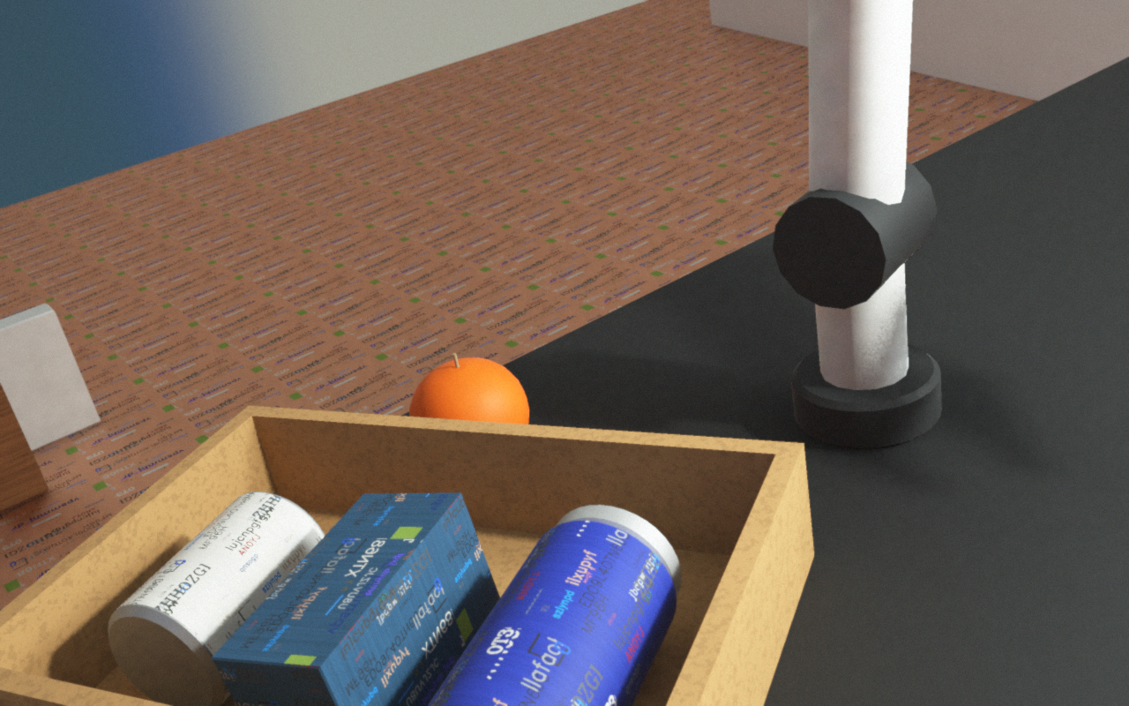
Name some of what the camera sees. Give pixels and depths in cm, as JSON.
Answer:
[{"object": "jar", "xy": [574, 619], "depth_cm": 49.3}, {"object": "can", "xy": [208, 598], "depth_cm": 57.3}]

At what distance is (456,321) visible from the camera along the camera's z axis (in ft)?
8.88

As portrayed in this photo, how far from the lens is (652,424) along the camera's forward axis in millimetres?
785

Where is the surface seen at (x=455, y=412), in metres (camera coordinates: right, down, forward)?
(-0.071, 0.039, 0.724)

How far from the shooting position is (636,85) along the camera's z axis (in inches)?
178.84

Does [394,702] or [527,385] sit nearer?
[394,702]

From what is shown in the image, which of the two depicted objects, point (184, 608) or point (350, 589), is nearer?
point (350, 589)

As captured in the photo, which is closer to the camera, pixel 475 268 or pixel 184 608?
pixel 184 608

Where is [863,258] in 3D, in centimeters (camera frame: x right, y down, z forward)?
(17.5, -5.6, 64.9)

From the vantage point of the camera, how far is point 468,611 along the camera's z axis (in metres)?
0.58

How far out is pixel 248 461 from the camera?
2.419 ft

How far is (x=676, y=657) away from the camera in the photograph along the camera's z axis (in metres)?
0.57

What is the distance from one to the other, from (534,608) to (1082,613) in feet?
0.91

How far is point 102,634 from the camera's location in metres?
0.63

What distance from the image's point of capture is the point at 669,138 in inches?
148.92

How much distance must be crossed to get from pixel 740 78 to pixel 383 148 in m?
1.43

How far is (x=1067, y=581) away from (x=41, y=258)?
3879mm

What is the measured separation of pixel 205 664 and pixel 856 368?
0.42 m
